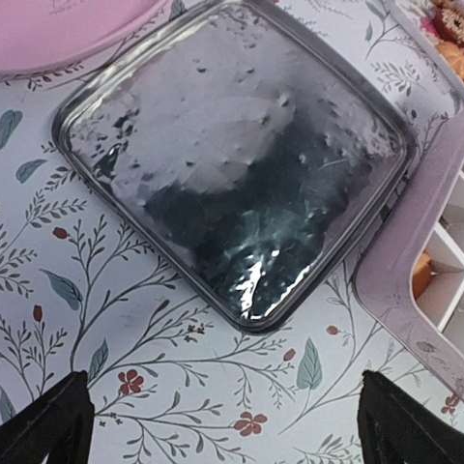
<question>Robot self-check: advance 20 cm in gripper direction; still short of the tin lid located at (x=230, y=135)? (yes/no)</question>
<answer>no</answer>
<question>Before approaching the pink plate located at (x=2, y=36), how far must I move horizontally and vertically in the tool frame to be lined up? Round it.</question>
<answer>left by 17 cm, up by 14 cm</answer>
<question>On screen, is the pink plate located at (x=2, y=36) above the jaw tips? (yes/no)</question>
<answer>yes</answer>
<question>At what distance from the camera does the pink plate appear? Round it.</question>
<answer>approx. 18 cm</answer>
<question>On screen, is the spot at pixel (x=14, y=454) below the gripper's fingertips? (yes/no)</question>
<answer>yes</answer>
